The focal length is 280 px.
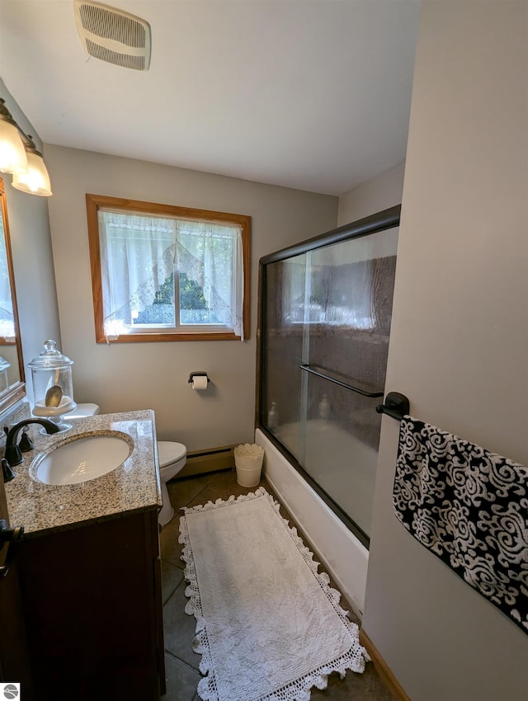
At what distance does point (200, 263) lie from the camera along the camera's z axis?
2092mm

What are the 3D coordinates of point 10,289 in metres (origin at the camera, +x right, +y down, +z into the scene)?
(-1.13, -0.27, 1.23)

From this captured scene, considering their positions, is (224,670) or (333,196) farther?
(333,196)

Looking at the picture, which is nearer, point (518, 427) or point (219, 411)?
point (518, 427)

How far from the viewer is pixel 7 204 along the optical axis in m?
1.22

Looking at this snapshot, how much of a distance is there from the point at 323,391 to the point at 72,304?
175 centimetres

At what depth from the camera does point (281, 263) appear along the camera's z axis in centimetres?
209

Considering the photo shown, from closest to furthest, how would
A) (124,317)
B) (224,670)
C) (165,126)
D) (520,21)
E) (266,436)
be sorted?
(520,21) < (224,670) < (165,126) < (124,317) < (266,436)

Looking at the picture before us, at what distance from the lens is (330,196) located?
7.97 feet

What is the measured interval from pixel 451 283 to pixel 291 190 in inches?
74.8

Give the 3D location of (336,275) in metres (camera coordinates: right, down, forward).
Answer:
(0.41, -0.43, 1.57)

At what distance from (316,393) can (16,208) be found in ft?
6.16

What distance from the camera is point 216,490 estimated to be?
7.16 ft

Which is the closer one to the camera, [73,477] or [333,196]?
[73,477]

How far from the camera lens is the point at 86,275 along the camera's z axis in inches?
72.6

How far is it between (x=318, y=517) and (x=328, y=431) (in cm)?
49

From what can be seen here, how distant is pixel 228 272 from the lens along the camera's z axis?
2.17m

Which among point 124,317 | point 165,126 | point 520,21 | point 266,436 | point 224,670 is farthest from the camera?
point 266,436

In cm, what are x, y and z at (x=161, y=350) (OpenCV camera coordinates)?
(-78, 0, 211)

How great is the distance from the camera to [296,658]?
112 centimetres

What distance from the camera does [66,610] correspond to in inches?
30.5

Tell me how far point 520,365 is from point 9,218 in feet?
6.43

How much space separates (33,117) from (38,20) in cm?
64
